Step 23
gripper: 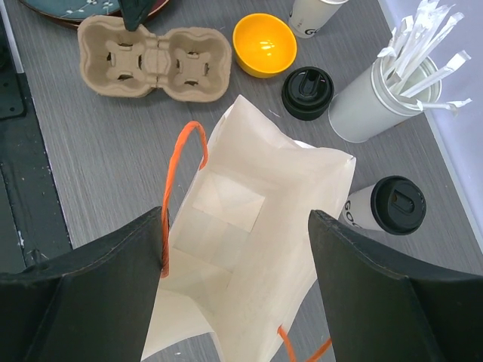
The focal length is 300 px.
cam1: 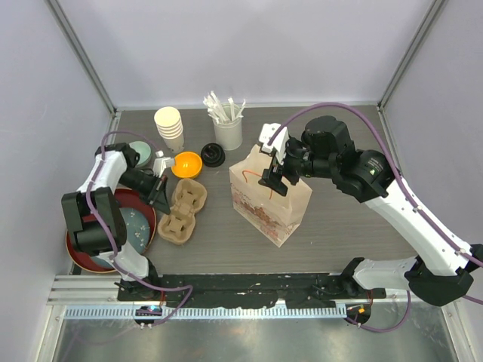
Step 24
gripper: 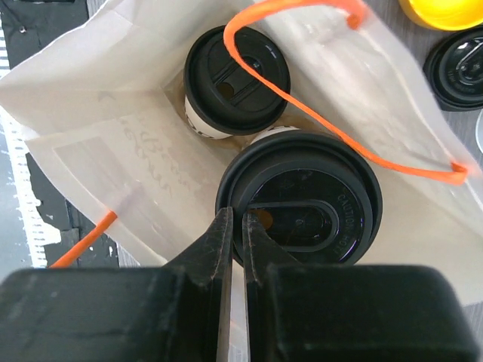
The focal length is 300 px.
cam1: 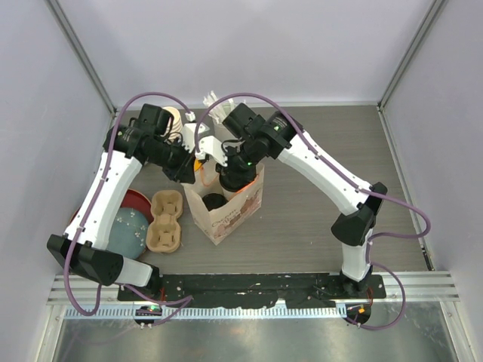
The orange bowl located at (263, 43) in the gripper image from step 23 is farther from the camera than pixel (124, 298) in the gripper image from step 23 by 0.434 m.
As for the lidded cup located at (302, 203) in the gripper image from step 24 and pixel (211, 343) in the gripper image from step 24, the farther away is the lidded cup located at (302, 203) in the gripper image from step 24.
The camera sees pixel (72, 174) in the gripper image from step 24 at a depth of 0.134 m.
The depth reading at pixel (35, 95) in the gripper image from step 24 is 0.145 m.
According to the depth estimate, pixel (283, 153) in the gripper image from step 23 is 0.262 m from the camera.
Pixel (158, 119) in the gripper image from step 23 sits 0.488 m from the camera.
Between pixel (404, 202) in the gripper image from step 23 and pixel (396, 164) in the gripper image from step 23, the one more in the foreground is pixel (404, 202) in the gripper image from step 23.
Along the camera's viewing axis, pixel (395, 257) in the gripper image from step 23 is 0.085 m out.
